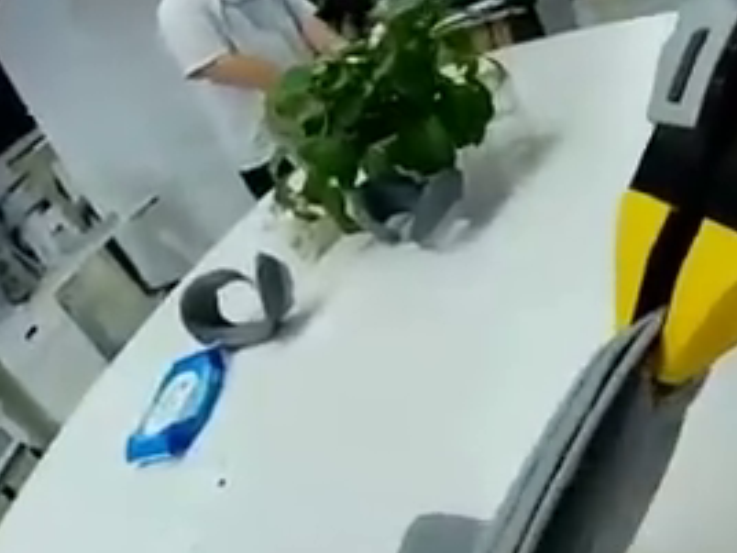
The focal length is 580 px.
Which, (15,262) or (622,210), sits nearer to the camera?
(622,210)

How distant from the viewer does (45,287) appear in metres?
2.813

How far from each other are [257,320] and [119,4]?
3.178 m

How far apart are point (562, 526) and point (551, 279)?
50.2 centimetres

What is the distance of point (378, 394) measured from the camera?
0.562 metres

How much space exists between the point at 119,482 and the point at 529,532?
73.3cm

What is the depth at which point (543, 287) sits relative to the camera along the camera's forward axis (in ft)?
1.897

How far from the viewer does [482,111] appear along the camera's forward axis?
811 mm

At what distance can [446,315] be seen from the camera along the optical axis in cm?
62.1

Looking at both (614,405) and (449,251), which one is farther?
(449,251)

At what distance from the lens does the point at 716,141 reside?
0.135 meters

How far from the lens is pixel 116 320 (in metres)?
3.763

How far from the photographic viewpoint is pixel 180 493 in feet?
1.979

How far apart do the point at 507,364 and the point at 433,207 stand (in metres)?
0.285

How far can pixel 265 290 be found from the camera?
74.6 centimetres

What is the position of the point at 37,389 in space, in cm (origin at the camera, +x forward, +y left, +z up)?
(238.3, 157.1, -40.4)

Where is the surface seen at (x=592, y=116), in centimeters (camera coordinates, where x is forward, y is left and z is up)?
(94.0, -36.7, 29.2)

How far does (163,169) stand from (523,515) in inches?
136.30

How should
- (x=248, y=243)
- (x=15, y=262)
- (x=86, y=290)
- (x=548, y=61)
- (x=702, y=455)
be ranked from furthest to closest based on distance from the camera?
(x=86, y=290), (x=15, y=262), (x=548, y=61), (x=248, y=243), (x=702, y=455)

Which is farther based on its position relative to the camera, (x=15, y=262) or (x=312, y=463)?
(x=15, y=262)

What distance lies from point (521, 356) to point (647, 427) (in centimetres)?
38.1

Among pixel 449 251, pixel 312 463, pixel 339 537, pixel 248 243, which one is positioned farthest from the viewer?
pixel 248 243

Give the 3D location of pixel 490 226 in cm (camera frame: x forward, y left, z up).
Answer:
(74.4, -15.4, 6.6)
